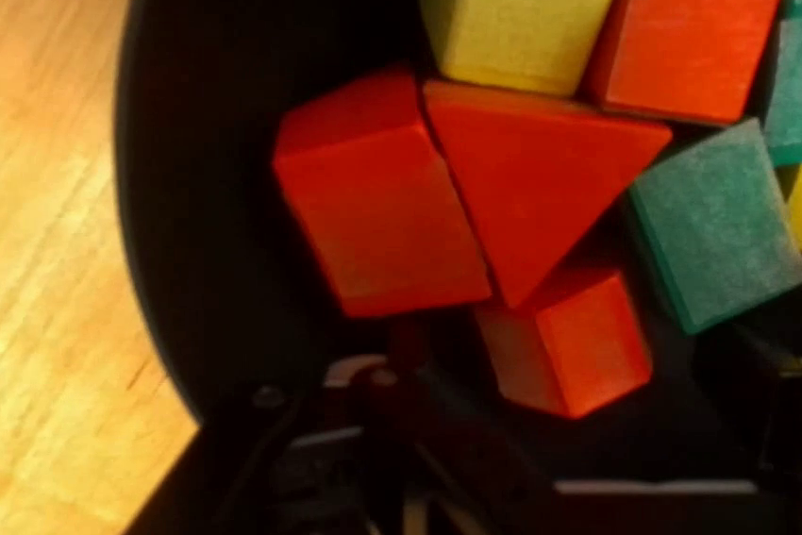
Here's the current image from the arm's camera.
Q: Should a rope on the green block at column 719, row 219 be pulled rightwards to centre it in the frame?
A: No.
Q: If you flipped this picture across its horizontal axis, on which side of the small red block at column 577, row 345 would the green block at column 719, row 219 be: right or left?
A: Right.
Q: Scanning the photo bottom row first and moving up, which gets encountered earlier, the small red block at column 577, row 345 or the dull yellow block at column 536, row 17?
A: The small red block.
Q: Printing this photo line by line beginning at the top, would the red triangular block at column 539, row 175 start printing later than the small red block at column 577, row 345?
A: No.
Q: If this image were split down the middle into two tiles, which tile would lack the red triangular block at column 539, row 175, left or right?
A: Left.
